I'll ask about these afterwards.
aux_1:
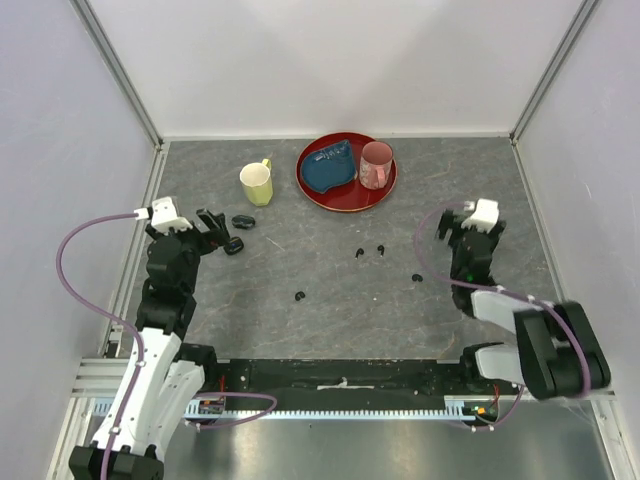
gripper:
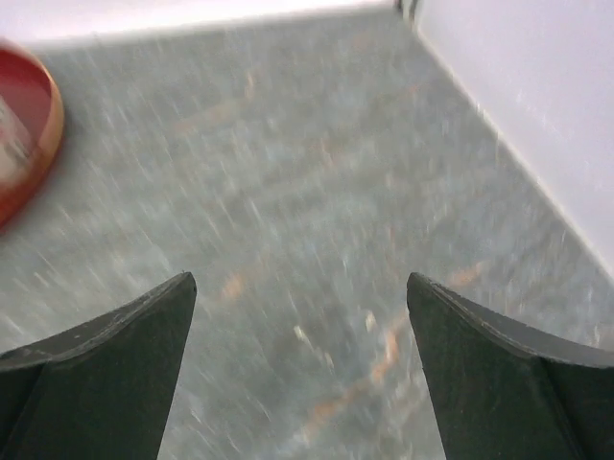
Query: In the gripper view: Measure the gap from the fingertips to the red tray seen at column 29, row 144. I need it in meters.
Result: 0.284 meters
